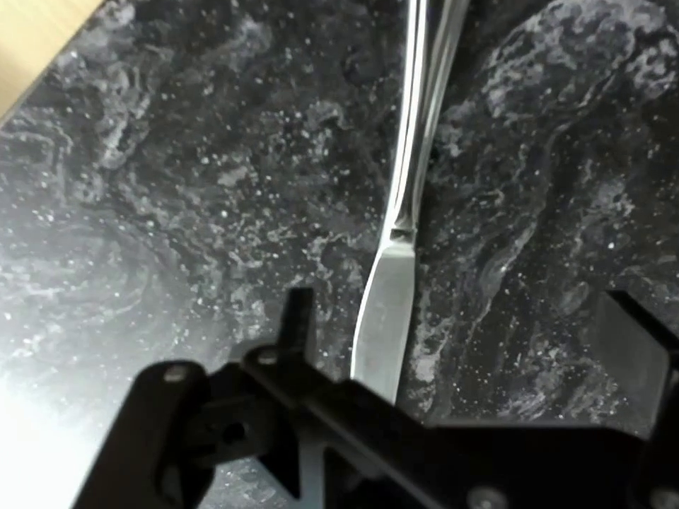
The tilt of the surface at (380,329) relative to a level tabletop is 1 degree.
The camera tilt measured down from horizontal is 66 degrees.
